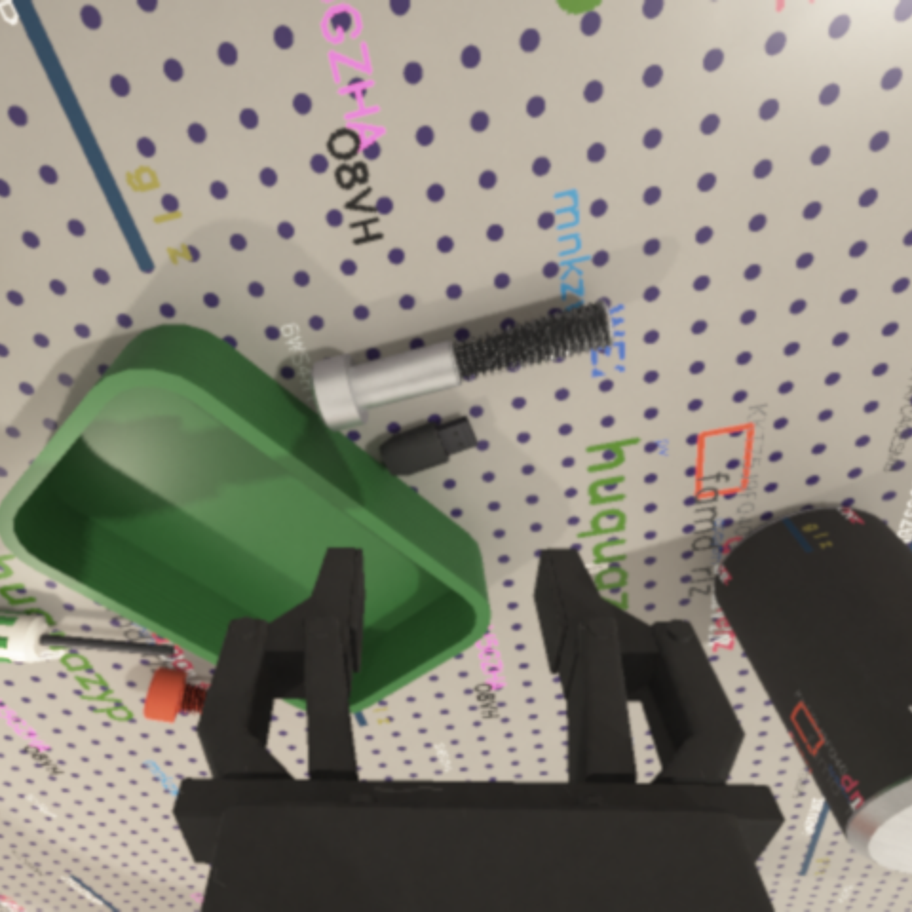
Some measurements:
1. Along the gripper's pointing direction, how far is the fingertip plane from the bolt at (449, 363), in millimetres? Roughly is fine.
~75 millimeters
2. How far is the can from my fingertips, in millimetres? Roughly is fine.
~155 millimeters
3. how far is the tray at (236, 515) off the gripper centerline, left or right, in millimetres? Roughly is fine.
Left 80 millimeters
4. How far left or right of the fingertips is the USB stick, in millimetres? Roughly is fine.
Left 3 millimeters
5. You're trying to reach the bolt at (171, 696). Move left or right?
Left
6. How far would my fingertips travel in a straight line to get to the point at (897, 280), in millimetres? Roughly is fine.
~181 millimeters
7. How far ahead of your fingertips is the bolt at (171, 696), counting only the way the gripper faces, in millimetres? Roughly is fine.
~75 millimeters
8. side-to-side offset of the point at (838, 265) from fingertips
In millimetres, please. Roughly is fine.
Right 127 millimeters
